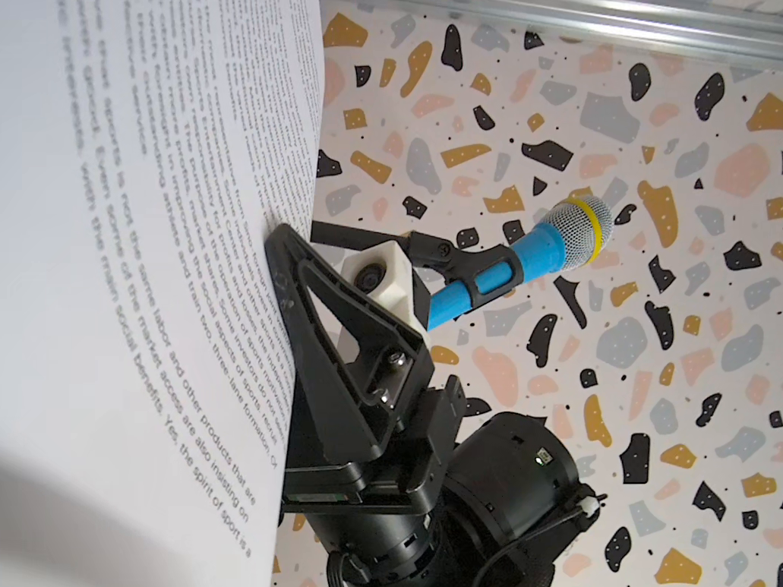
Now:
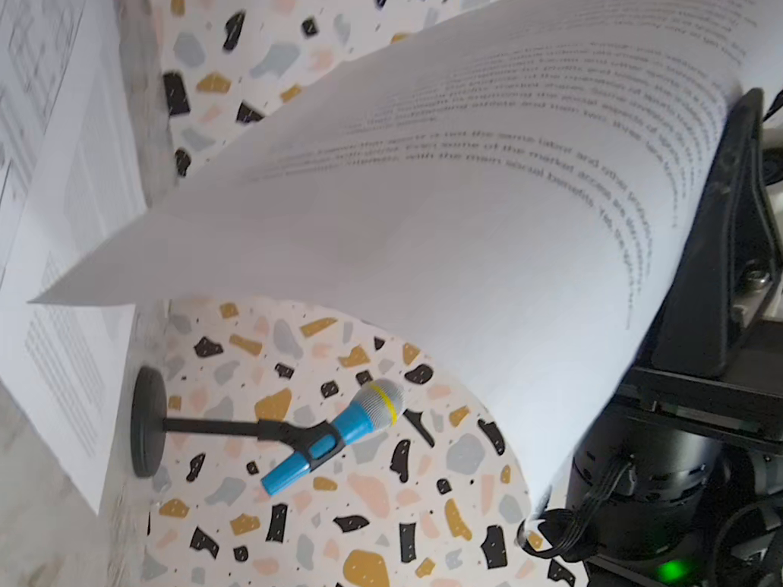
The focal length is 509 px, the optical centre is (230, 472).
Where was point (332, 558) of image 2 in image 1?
hidden
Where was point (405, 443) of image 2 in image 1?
[551, 319]
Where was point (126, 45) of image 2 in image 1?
out of view
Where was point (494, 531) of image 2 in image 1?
[640, 443]
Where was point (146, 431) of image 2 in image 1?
hidden
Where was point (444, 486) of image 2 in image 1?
[589, 379]
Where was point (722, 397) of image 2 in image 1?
moved
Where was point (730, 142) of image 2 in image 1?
moved
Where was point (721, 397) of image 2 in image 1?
moved
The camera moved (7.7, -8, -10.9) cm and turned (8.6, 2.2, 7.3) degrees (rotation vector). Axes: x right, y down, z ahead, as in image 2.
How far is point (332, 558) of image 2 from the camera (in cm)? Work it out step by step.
Match in image 1: hidden, so can't triangulate
Depth by eye ≈ 69.6 cm
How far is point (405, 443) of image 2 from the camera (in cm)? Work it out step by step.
Match in image 1: (551, 319)
Lens distortion: small, but non-square pixels can throw off triangulation
Depth by eye ≈ 73.2 cm
